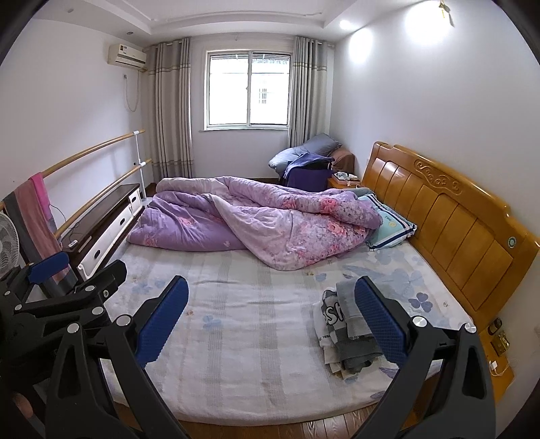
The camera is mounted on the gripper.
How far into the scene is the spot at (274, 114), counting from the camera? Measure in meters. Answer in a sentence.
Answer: The spot at (274, 114) sits about 3.23 meters away.
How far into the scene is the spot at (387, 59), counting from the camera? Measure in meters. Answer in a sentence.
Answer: The spot at (387, 59) sits about 1.42 meters away.
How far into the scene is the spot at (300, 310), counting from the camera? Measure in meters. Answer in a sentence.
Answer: The spot at (300, 310) sits about 0.86 meters away.
